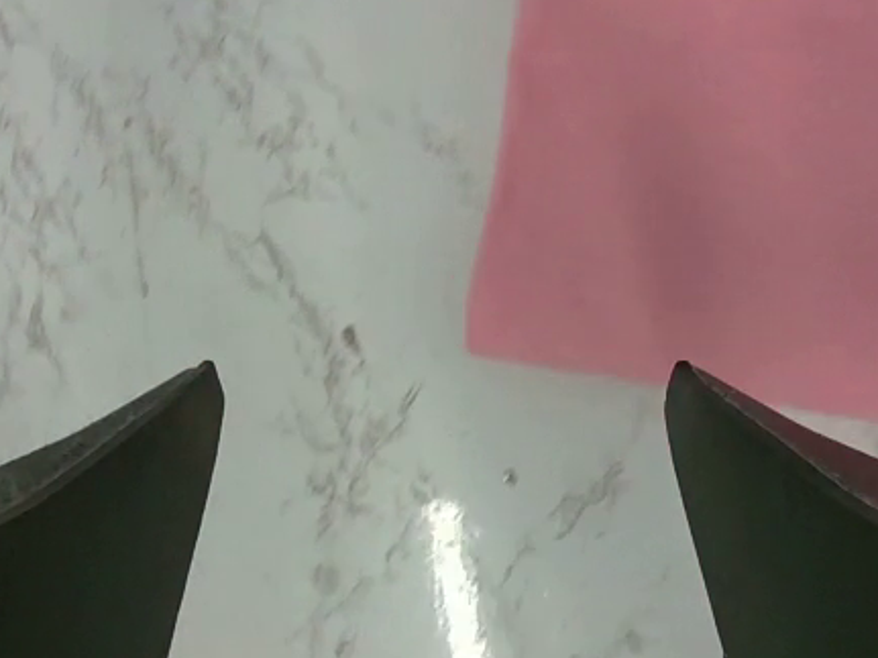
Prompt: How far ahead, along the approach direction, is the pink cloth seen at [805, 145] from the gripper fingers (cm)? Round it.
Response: about 15 centimetres

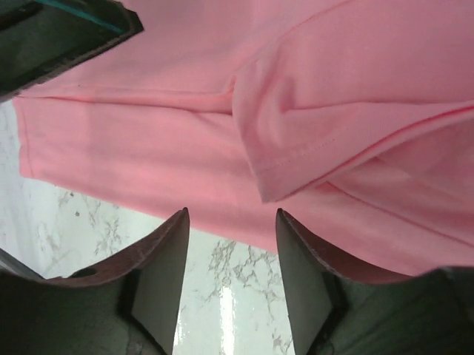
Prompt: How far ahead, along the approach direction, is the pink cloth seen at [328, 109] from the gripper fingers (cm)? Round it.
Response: about 5 centimetres

